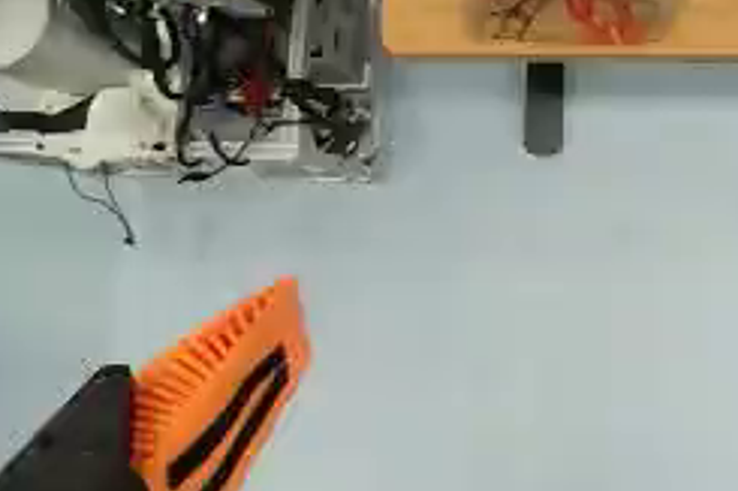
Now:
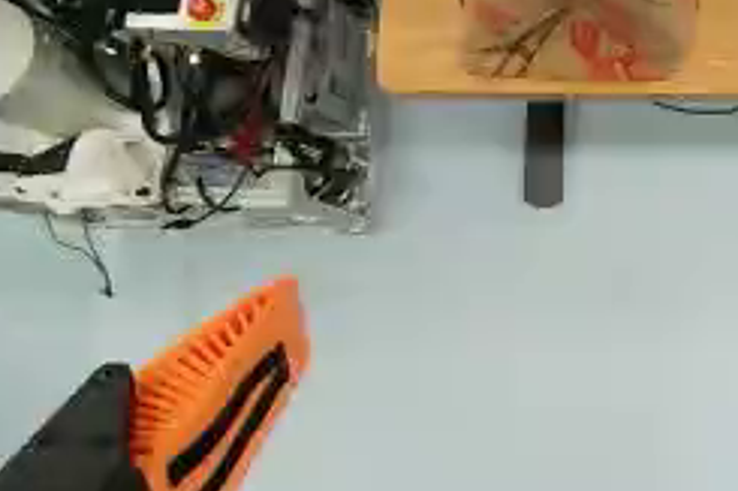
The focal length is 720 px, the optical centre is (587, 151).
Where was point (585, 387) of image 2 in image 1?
[586, 326]
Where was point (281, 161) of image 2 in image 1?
[290, 115]
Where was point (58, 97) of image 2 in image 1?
[72, 58]
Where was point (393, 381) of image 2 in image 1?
[402, 321]
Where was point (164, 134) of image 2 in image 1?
[176, 90]
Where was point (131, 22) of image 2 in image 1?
out of view
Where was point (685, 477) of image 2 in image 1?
[680, 409]
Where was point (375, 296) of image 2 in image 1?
[383, 242]
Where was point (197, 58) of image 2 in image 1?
[204, 16]
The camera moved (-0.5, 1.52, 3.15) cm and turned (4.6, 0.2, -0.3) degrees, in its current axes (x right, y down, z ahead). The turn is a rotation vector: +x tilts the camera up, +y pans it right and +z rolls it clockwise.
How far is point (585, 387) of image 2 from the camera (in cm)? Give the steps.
In image 1: (586, 326)
Lens distortion: small
Without the rotation = (586, 326) rotated by (-4.6, -0.2, 0.3) degrees = (582, 389)
Disparity in x = 582 - 585 = -3 px, too small to triangulate
Estimated depth ≈ 121.0 cm
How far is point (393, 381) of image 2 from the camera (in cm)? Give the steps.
In image 1: (402, 321)
Lens distortion: small
Without the rotation = (402, 321) rotated by (-4.6, -0.2, 0.3) degrees = (394, 383)
Disparity in y = 383 - 381 = 2 px, too small to triangulate
Estimated depth ≈ 122.4 cm
